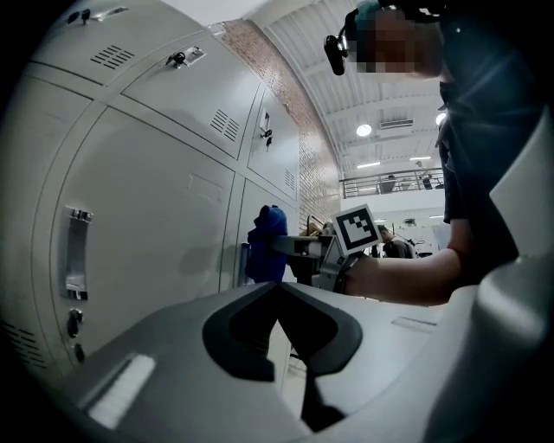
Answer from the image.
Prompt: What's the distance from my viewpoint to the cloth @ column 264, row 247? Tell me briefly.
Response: Somewhere near 0.2 m.

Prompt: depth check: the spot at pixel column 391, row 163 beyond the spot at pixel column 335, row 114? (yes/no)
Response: Yes

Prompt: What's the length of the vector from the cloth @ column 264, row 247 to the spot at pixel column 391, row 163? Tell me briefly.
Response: 6.9 m

